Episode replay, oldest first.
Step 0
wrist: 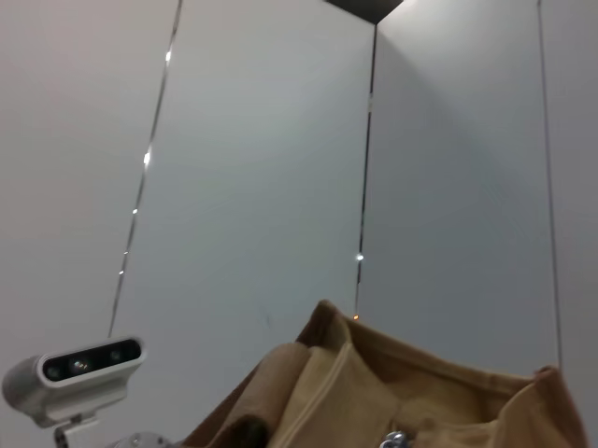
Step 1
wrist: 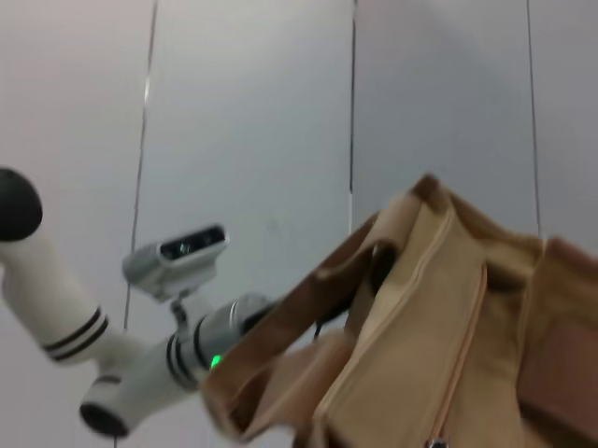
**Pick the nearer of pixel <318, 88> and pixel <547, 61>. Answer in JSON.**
{"value": "pixel <547, 61>"}

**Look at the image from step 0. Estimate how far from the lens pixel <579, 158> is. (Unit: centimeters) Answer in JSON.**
{"value_cm": 67}

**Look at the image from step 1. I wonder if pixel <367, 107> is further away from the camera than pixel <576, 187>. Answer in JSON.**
{"value": true}

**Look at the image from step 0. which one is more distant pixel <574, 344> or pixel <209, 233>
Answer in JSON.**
{"value": "pixel <209, 233>"}

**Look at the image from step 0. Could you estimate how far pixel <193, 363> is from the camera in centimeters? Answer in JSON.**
{"value_cm": 82}

